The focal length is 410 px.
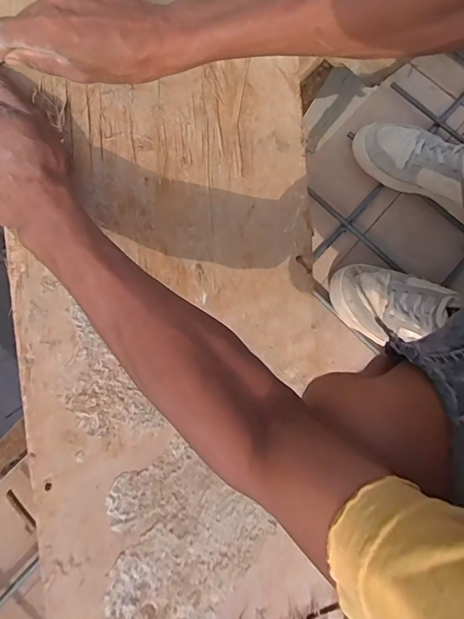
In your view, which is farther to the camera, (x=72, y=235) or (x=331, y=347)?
(x=331, y=347)

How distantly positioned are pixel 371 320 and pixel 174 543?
36.8 cm

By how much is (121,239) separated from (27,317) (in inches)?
4.18

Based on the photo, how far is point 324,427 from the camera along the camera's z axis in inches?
11.62

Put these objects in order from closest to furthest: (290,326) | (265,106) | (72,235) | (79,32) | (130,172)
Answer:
(79,32)
(72,235)
(130,172)
(265,106)
(290,326)

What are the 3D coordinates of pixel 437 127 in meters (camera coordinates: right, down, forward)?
(0.349, -0.320, 0.649)

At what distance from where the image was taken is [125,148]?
359 millimetres

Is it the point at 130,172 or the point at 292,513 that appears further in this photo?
the point at 130,172

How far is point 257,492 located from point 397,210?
537mm

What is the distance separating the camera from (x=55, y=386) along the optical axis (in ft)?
1.324

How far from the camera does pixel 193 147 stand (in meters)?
0.395

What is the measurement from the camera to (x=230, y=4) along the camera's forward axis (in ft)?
0.770

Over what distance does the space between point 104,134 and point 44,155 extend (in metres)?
0.075

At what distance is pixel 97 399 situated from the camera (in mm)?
430

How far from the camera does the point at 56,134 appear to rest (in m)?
0.300

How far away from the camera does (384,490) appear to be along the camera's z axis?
23.7 centimetres

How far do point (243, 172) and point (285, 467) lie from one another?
0.285 m

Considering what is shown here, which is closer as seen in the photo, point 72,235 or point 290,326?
point 72,235

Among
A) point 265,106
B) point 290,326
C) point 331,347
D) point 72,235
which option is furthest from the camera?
point 331,347

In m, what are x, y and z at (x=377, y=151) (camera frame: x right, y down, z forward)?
(0.222, -0.253, 0.591)

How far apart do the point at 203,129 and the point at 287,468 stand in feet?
0.999

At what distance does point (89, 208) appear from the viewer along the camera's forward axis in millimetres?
362

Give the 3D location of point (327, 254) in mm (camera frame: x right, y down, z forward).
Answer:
(155, -110, 681)
